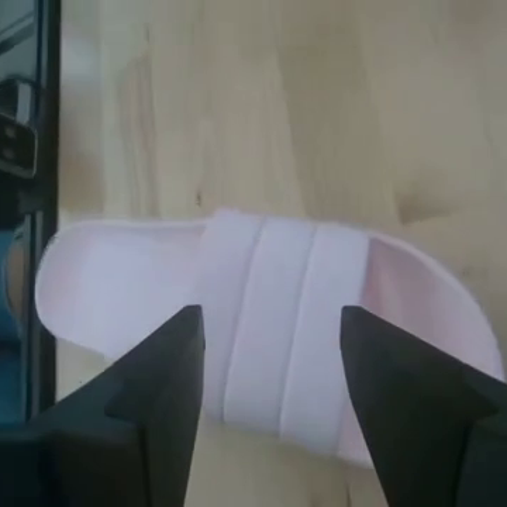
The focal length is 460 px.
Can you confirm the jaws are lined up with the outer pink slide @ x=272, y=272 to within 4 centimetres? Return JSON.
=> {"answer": true}
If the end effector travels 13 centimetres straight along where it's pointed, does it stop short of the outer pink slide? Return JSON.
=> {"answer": false}
